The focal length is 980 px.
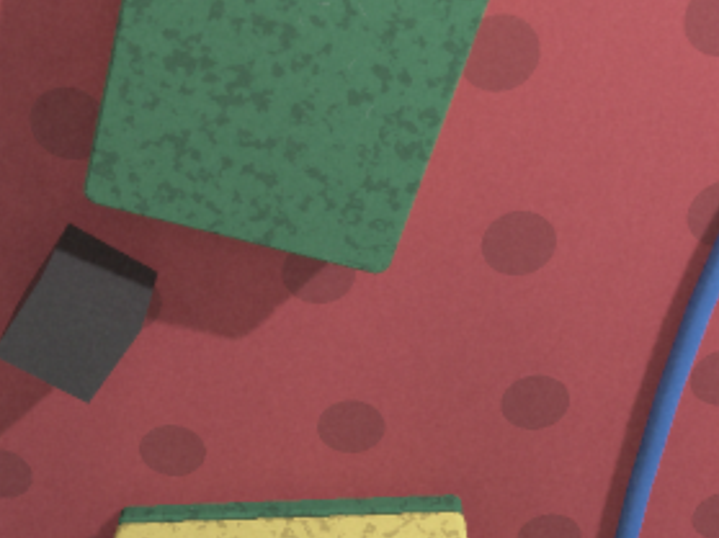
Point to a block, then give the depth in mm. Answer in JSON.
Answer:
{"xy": [78, 315], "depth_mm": 232}

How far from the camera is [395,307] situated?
0.265 m

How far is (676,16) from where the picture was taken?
0.737 feet

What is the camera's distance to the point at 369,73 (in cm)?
20.2

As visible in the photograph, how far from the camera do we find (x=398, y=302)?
10.41 inches

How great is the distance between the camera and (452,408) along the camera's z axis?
11.16 inches

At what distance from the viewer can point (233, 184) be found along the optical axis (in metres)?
0.215

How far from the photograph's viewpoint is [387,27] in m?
0.197
